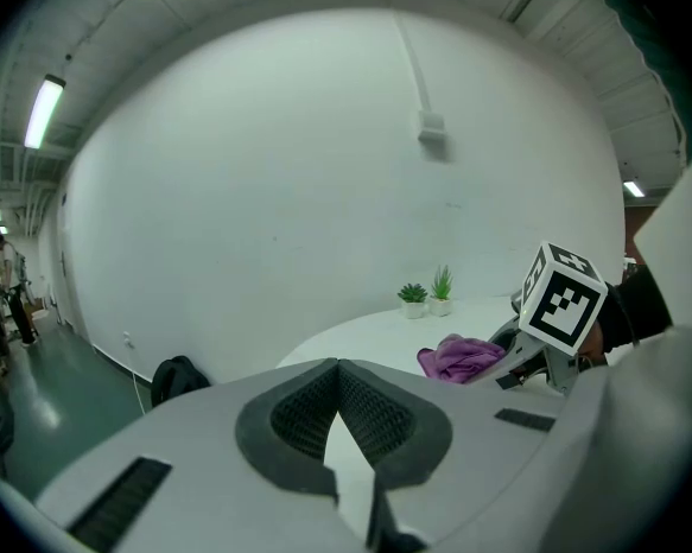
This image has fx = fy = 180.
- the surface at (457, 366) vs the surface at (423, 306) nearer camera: the surface at (457, 366)
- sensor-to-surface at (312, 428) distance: 7.5 cm
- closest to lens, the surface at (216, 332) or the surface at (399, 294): the surface at (399, 294)
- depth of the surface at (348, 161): 50.1 cm
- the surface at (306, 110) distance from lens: 46.3 cm
